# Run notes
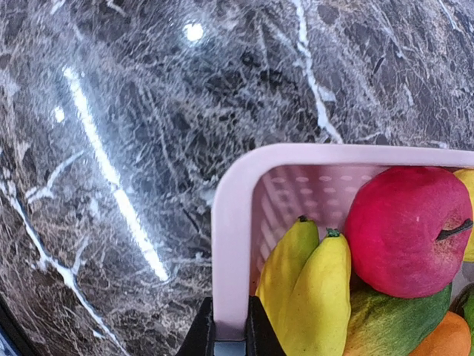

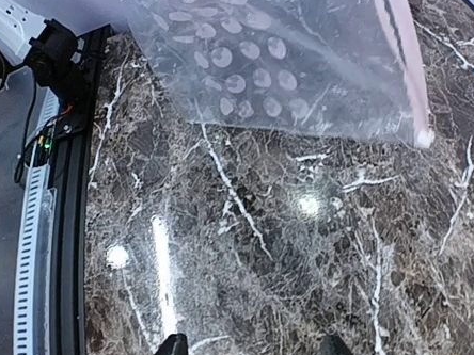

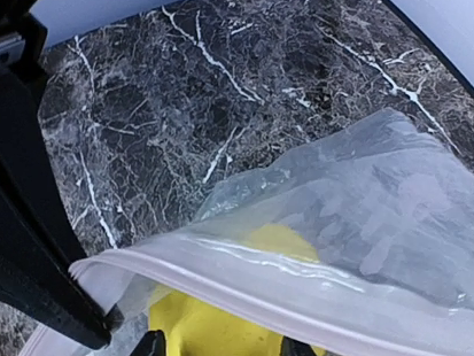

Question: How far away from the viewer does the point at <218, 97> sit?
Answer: About 20 inches

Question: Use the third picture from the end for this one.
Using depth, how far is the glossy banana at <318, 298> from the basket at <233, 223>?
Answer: About 2 inches

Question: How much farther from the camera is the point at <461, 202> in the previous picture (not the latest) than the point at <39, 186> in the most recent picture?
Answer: 11 inches

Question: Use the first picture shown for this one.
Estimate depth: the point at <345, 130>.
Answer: About 6 inches

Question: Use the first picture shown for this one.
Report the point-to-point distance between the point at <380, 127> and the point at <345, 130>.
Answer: About 1 inch

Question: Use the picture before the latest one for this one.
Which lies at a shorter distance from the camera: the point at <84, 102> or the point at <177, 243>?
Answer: The point at <177, 243>

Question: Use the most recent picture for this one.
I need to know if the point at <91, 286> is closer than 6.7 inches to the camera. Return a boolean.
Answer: True

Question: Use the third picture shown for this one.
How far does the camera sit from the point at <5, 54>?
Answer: About 4 inches

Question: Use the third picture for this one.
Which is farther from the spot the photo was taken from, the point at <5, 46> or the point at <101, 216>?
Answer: The point at <101, 216>

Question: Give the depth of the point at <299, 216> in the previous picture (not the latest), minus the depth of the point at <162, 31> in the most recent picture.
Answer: -7 inches

